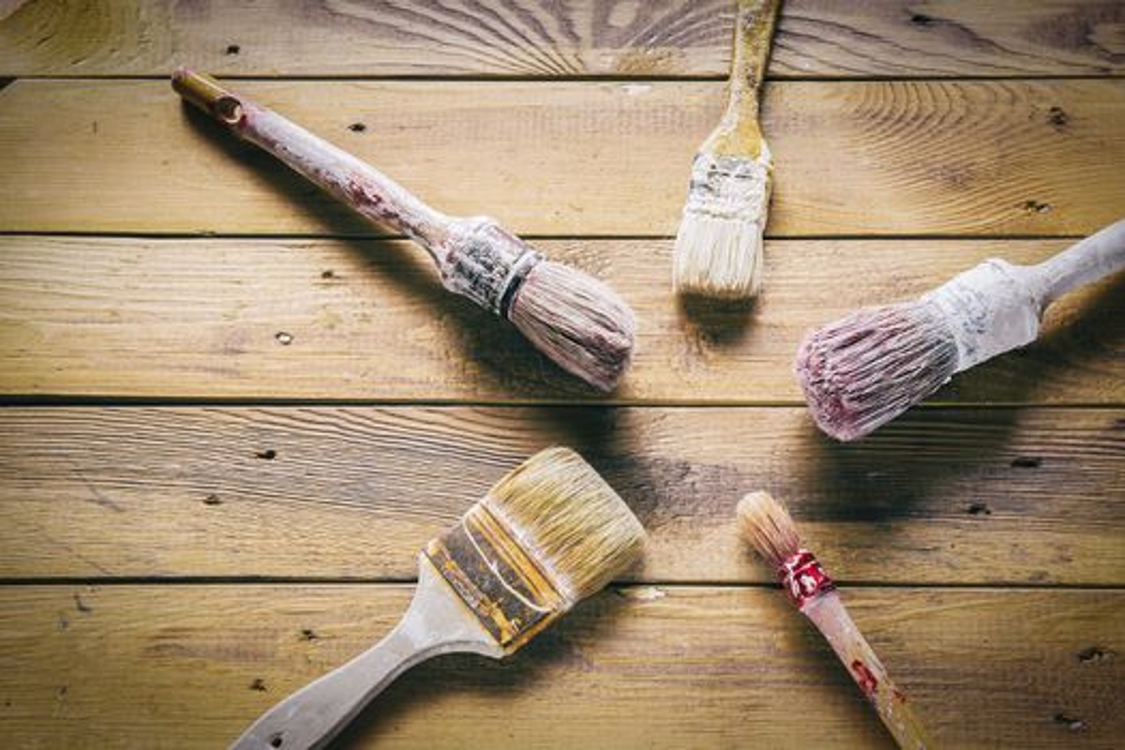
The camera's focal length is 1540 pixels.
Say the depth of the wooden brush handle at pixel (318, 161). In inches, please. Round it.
30 inches

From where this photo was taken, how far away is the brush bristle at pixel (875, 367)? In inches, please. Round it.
28 inches

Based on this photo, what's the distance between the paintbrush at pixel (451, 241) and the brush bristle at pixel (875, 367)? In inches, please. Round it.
8 inches

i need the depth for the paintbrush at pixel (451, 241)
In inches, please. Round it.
29 inches

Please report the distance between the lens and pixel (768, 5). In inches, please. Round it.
31 inches

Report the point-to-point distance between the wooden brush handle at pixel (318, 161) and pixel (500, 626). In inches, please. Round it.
10 inches

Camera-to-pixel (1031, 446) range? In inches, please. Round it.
30 inches

